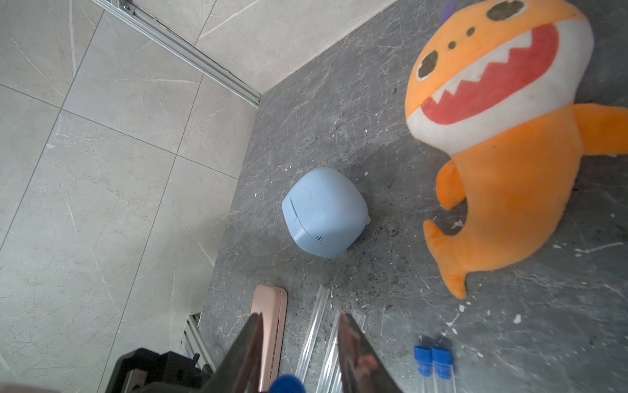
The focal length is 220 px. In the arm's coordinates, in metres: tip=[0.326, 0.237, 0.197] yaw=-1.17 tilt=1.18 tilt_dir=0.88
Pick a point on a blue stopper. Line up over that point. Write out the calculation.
Blue stopper: at (422, 352)
Going straight down, the gripper lands at: (303, 322)
Gap right in the image: about -0.027 m (as if seen from straight overhead; perspective puts the point's pixel right of the landing spot)
Gap up in the image: about -0.021 m
Image right, in the arm's axes = (cos(yaw), sin(yaw)) = (cos(-1.17), sin(-1.17)) = (0.390, -0.921)
Image up, in the arm's axes = (-sin(yaw), cos(yaw)) = (0.921, 0.390)
Move = gap right * image right + gap up * image up = -0.027 * (0.390, -0.921) + (-0.021) * (0.921, 0.390) = (-0.030, 0.017) m
New position = tip + move = (0.326, 0.237) + (-0.030, 0.017) = (0.296, 0.254) m
Length of the move = sqrt((-0.030)^2 + 0.017^2) = 0.034 m
Lined up before the move (within 0.02 m)? 0.034 >= 0.02, so no
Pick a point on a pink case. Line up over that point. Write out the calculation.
Pink case: at (269, 296)
Going straight down, the gripper lands at: (303, 322)
Gap right in the image: about -0.260 m
Gap up in the image: about 0.038 m
Image right, in the arm's axes = (cos(yaw), sin(yaw)) = (cos(-1.17), sin(-1.17)) = (0.390, -0.921)
Image up, in the arm's axes = (-sin(yaw), cos(yaw)) = (0.921, 0.390)
Move = gap right * image right + gap up * image up = -0.260 * (0.390, -0.921) + 0.038 * (0.921, 0.390) = (-0.066, 0.254) m
New position = tip + move = (0.326, 0.237) + (-0.066, 0.254) = (0.260, 0.491) m
Length of the move = sqrt((-0.066)^2 + 0.254^2) = 0.262 m
Lined up before the move (within 0.02 m)? 0.262 >= 0.02, so no
